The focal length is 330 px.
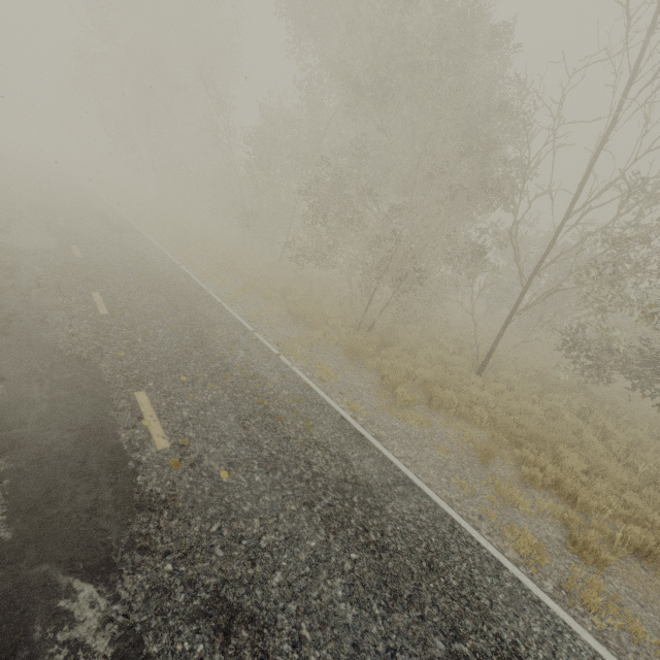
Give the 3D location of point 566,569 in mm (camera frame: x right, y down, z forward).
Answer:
(3732, 3780, 5203)

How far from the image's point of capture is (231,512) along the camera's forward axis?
421 cm

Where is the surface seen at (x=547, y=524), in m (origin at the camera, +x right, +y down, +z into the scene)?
(3.96, 3.55, 6.03)

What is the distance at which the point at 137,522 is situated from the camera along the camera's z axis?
378cm

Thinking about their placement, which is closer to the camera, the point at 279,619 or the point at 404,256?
the point at 279,619

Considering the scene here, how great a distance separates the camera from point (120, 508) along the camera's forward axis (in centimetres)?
386

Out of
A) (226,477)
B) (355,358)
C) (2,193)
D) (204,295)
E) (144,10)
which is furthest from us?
(144,10)

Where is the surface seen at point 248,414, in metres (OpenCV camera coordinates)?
(-1.52, 1.56, 6.13)

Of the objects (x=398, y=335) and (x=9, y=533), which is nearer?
(x=9, y=533)

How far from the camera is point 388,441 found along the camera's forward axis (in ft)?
22.9

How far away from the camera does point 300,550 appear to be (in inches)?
158

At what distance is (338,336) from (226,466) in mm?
7352

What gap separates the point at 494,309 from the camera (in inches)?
896

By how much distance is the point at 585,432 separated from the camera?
9195 mm

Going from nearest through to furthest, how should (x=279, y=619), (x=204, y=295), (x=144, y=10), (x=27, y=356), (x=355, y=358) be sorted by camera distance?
(x=279, y=619) → (x=27, y=356) → (x=355, y=358) → (x=204, y=295) → (x=144, y=10)

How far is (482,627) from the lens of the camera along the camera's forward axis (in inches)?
150

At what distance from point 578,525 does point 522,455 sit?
1672 mm

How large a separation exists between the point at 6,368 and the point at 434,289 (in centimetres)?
1418

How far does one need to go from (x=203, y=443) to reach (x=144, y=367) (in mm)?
2432

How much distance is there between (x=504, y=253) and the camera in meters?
22.3

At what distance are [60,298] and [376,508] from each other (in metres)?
8.83
